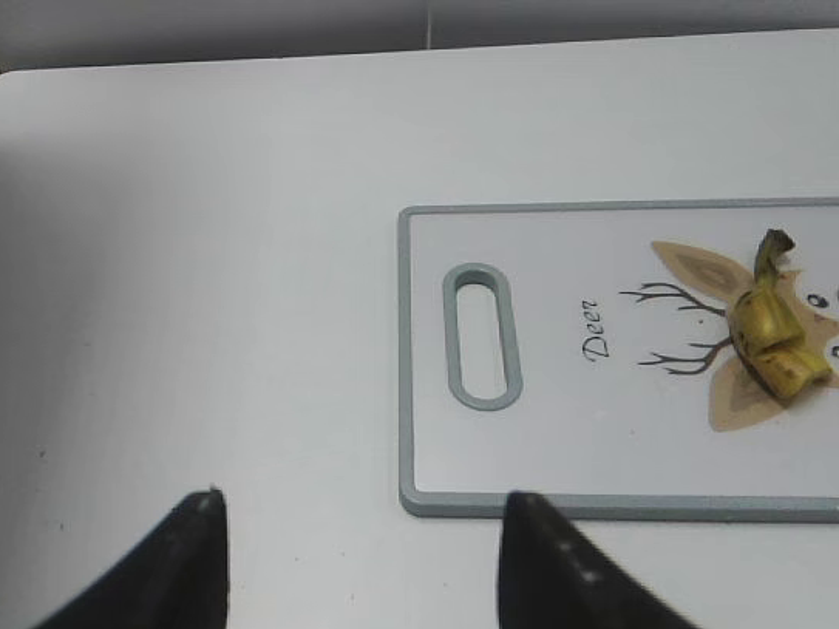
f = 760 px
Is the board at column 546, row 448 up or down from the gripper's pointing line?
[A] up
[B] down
[B] down
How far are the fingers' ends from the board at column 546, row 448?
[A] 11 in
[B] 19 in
[A] 11 in
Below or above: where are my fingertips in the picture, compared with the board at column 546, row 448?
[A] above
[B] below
[B] below
